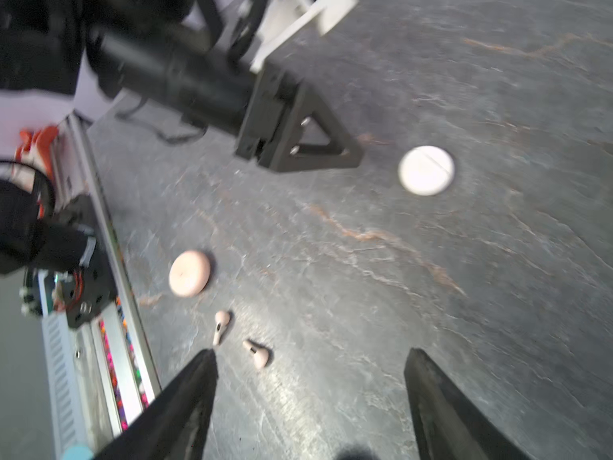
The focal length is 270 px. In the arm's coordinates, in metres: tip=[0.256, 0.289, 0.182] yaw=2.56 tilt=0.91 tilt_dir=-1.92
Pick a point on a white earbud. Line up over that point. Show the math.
White earbud: at (221, 317)
Spot straight below the gripper: (363, 350)
Gap right in the picture: about -0.146 m
Gap up in the picture: about 0.029 m
Picture right, in the arm's axes = (cos(yaw), sin(yaw)) = (cos(2.56), sin(2.56)) = (-0.836, 0.549)
Picture up, in the arm's axes = (-sin(yaw), cos(yaw)) = (-0.549, -0.836)
Move = gap right * picture right + gap up * picture up = -0.146 * (-0.836, 0.549) + 0.029 * (-0.549, -0.836) = (0.106, -0.104) m
New position = tip + move = (0.256, 0.289) + (0.106, -0.104) = (0.362, 0.185) m
Length of the move = sqrt(0.106^2 + (-0.104)^2) = 0.148 m
Lined up to begin with (within 0.02 m)? 0.148 >= 0.02, so no
